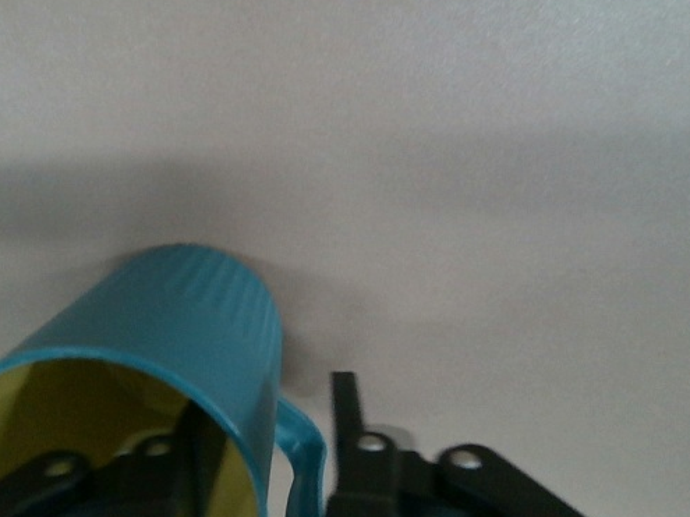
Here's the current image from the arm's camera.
To bring the jaws onto the cup located at (177, 321) vertically in the wrist view, the gripper should travel 2.9 cm up.
Counting only the direction the gripper points, the small handle located at (307, 460) is ahead of the jaw tips by 2.0 cm.
For a straight-on approach to the small handle located at (307, 460), shift the end effector 0.9 cm to the right and 3.2 cm down.
To line up with the cup located at (177, 321), the gripper must shift left.
